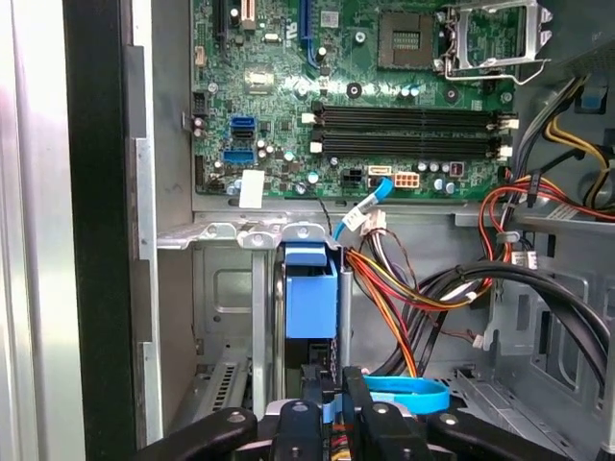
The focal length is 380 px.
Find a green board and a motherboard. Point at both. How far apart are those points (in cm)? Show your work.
Green board: pixel (261, 79), depth ~ 28.2 cm
Motherboard: pixel (323, 95), depth ~ 28.6 cm
Gap in the image plane ~ 4.7 cm
Depth gap = 28.6 - 28.2 = 0.4 cm
Straight-line distance = sqrt(gap in the image plane**2 + depth gap**2) = sqrt(4.7**2 + 0.4**2) = 4.7 cm
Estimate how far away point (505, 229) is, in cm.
28.7
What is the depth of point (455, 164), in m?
0.291
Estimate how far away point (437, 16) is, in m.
0.284
